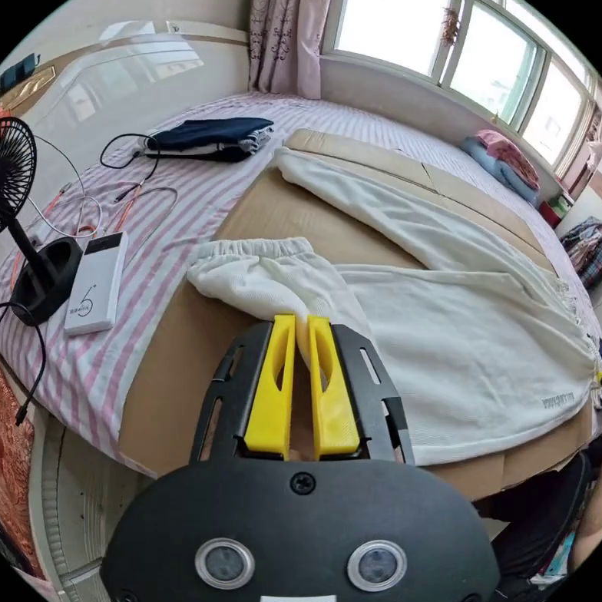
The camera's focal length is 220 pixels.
How far does the spot at (184, 222) lie from the point of view of this shot? ~0.343 metres
Which is nearest the camera out of the spot at (164, 150) and the spot at (190, 387)? The spot at (190, 387)
how much deeper in the frame is the spot at (479, 235) than the spot at (157, 372) ~0.258 metres
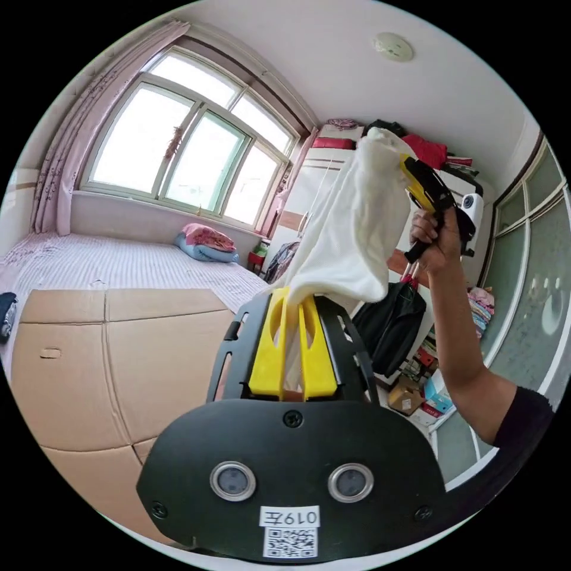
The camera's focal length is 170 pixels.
How far does the spot at (229, 242) lie from the point of view of this shot? ~1.863 metres
Which is nearest the camera out of the spot at (426, 363) and the spot at (301, 152)? The spot at (426, 363)
how much deeper in the frame is the spot at (388, 368) than the spot at (322, 363) ~1.406 metres
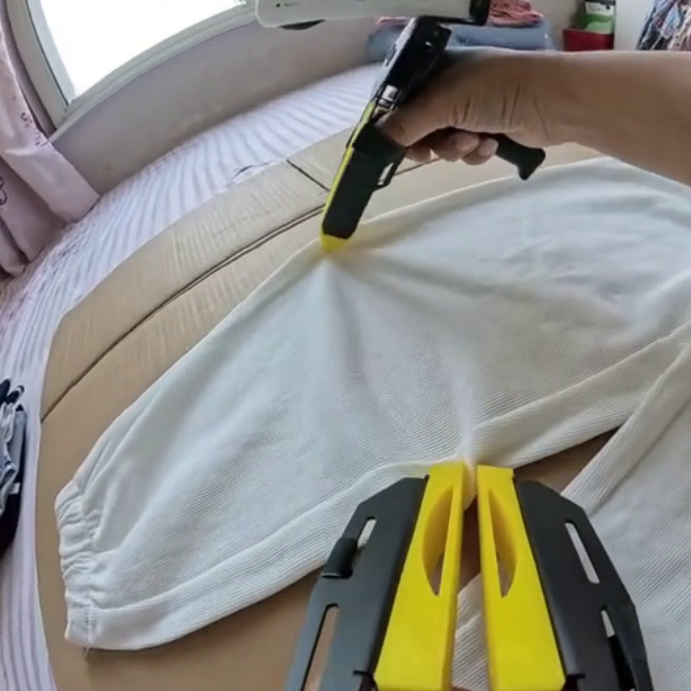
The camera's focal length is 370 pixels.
How far does the spot at (229, 330) lie from the point of view of this shot? ~0.345 metres
Which is nearest the camera out of the spot at (164, 346) and the spot at (657, 329)? The spot at (657, 329)
how much deeper in the frame is the spot at (250, 463) than the spot at (606, 499) ~0.099 metres
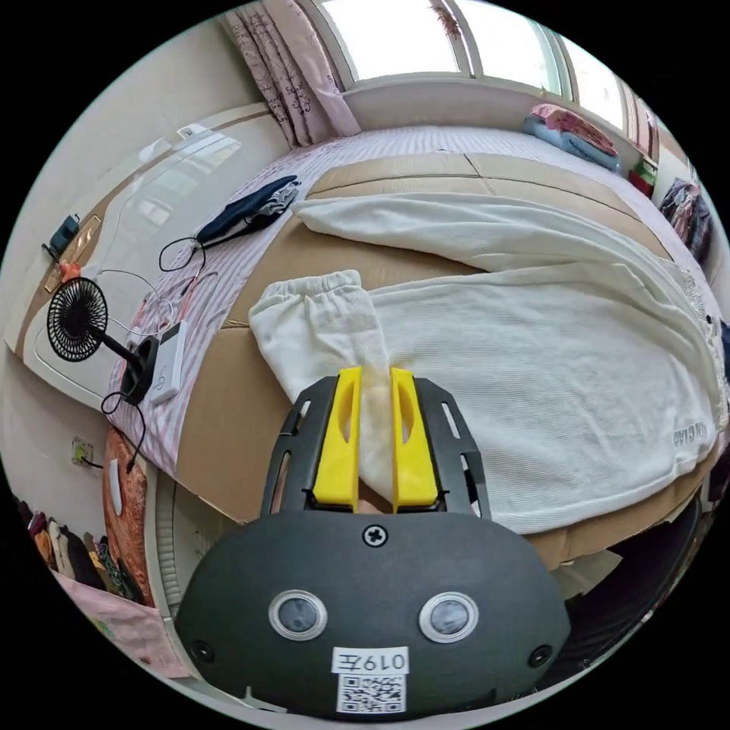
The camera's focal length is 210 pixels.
How far does the spot at (326, 300) lie from the point of view of this shot? ~0.241 metres
Which is nearest the camera out of the spot at (316, 358) and the spot at (530, 404)? The spot at (530, 404)
